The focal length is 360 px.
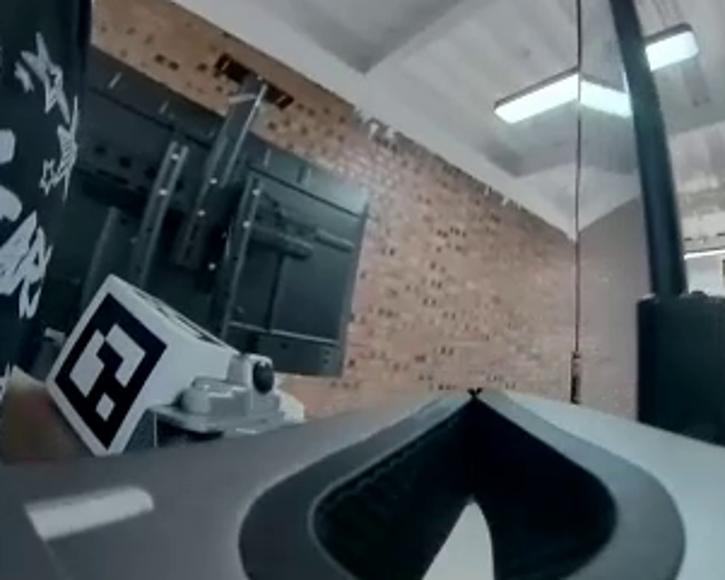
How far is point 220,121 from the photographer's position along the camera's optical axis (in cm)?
98.2

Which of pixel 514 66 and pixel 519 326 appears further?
pixel 519 326

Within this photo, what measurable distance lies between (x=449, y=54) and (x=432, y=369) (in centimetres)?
188.0

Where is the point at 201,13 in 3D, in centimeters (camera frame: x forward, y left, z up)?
(146.9, 86.1, 123.3)

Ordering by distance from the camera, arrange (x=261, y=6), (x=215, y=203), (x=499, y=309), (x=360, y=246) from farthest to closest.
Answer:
(x=499, y=309) → (x=261, y=6) → (x=360, y=246) → (x=215, y=203)

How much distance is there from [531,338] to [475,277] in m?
0.777

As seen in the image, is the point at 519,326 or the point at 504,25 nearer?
the point at 504,25

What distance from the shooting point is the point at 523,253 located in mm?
2692

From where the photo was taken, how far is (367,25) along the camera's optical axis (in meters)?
1.741

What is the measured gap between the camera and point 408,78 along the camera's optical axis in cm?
210.1

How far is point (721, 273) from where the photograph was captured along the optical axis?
318.5cm

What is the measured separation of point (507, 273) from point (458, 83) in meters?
1.419

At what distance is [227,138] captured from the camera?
0.900m

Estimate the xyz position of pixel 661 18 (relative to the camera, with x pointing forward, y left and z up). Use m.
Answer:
(1.055, -1.388, 1.331)

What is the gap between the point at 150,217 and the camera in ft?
2.548

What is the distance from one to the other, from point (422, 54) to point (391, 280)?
134.8 centimetres

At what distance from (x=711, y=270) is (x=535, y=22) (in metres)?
4.263

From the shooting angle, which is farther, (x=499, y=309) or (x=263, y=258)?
(x=499, y=309)

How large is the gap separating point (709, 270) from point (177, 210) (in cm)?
541.0

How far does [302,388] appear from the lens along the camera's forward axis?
5.736ft

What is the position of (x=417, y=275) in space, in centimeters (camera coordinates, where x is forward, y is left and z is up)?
(213.3, -31.5, 8.0)

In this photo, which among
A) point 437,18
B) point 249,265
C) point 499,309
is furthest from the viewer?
point 499,309

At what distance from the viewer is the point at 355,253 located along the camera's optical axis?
1257 millimetres
